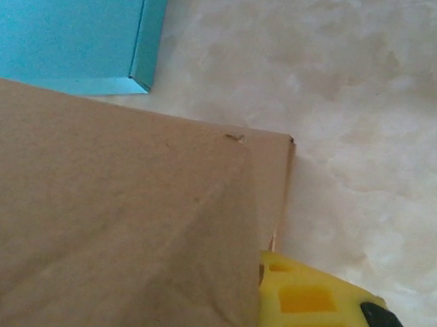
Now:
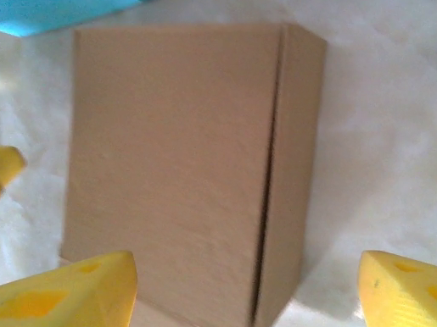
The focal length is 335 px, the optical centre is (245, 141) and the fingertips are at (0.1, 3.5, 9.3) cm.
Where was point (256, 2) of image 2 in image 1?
[227, 115]
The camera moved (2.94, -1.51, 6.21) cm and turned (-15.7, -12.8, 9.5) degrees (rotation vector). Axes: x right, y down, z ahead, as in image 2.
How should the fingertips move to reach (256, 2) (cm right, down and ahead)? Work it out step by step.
Match in image 1: (227, 115)
Lens distortion: small
With the camera's turn undone = (227, 115) rotated by (15.7, 12.8, -9.5) degrees = (291, 14)
Parallax in x = 291 − 256 = 35 px
Pixels from centre = 291 − 245 = 46 px
Depth = (focal length × move right − pixels from centre × move ahead) / parallax = (335 × 2.94 − 46 × 6.21) / 35 = (984.9 − 285.66) / 35 = 699.24 / 35 = 20.0 cm
Right of the camera = (x − centre x) × depth / focal length = (256 − 245) × 20.0 / 335 = 0.7 cm
Down from the camera = (y − centre y) × depth / focal length = (2 − 141) × 20.0 / 335 = -8.3 cm
Offset = (right, down, depth) − fingertips = (0.7, -8.3, 20.0) − (0.1, 3.5, 9.3) = (0.6, -11.8, 10.7) cm
Would closing now pinch that exact spot? no
